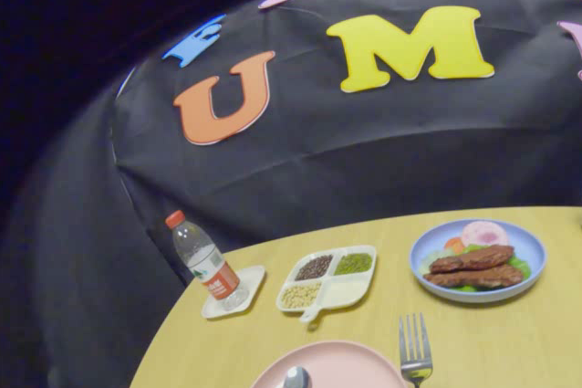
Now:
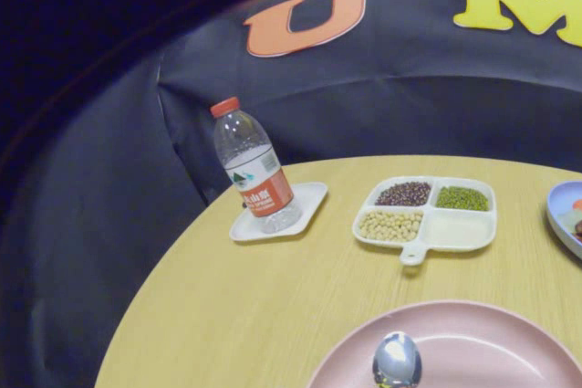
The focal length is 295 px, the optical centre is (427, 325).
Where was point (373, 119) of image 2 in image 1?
[297, 199]
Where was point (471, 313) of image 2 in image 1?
[336, 349]
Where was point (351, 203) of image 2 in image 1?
[280, 279]
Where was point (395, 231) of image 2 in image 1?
[303, 299]
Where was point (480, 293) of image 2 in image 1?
[355, 334]
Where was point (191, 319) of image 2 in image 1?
[183, 374]
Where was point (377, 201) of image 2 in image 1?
[296, 277]
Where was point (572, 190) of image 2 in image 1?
[442, 232]
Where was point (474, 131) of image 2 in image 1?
[378, 193]
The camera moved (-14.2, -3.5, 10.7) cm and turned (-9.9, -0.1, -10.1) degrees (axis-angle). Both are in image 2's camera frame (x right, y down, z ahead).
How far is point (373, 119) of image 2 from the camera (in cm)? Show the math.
In image 1: (297, 199)
Lens distortion: too large to triangulate
Depth ≈ 45.7 cm
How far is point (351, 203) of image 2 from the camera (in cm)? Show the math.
In image 1: (280, 279)
Lens distortion: too large to triangulate
Depth ≈ 37.6 cm
